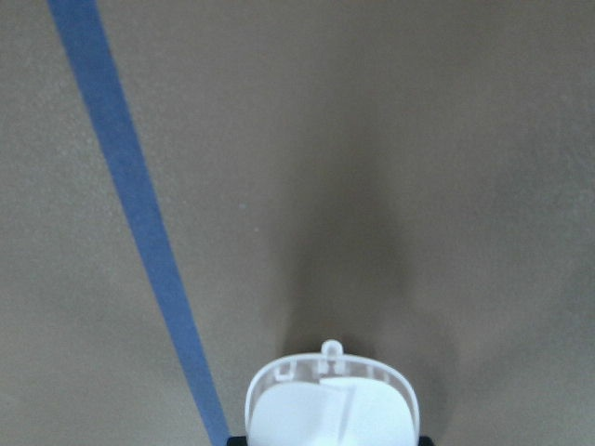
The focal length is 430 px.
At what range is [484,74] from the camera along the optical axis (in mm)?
95

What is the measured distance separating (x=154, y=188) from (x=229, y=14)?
0.173 feet

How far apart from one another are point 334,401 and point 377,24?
4.04 inches

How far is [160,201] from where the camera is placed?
0.12 m

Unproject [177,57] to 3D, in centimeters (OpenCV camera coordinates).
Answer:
(-2.8, -3.9, 10.0)

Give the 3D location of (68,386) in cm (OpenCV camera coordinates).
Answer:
(-9.8, 6.9, 18.4)

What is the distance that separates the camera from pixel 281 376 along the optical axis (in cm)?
13.7

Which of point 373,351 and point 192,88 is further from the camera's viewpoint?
point 373,351

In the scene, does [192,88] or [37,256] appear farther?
[37,256]

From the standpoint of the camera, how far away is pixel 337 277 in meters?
0.14

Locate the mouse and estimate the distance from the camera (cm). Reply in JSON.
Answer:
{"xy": [329, 413], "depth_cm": 12.9}

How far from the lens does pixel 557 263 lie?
0.13m

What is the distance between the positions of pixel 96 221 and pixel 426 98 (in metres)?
0.10

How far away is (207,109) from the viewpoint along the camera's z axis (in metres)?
0.11

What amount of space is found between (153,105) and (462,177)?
0.08m

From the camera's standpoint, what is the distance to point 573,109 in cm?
10.0

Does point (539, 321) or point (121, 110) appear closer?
point (121, 110)

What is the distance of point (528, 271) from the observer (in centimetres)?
13.0
